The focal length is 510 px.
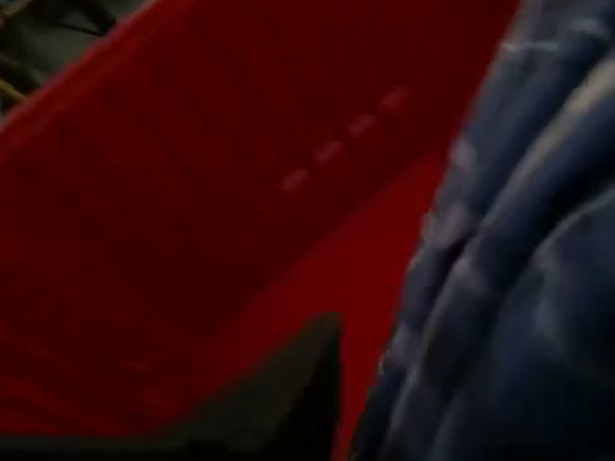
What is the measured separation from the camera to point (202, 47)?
0.968 feet

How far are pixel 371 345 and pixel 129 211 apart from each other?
0.540ft

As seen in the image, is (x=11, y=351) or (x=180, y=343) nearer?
(x=11, y=351)

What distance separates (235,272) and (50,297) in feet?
0.363

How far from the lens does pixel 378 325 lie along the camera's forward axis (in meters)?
0.319

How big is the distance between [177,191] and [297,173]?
0.263 feet

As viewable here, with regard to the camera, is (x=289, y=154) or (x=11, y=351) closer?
(x=11, y=351)

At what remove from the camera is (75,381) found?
279mm

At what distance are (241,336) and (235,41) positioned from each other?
196 mm

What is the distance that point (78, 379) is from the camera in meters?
0.282

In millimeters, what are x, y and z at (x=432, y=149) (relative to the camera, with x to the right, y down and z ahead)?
(94, -60, 375)

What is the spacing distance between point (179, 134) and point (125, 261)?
0.272 feet

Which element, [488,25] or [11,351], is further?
[488,25]

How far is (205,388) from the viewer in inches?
14.13

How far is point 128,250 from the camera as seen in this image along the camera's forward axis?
1.039ft

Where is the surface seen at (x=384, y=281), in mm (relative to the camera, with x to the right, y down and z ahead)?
(52, 34, 336)

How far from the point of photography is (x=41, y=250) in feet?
0.958

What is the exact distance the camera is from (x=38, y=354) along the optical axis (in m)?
0.267

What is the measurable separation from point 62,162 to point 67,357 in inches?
4.08

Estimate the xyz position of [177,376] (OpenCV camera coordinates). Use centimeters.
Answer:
(-8.6, 9.9, 35.3)

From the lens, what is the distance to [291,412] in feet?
0.214
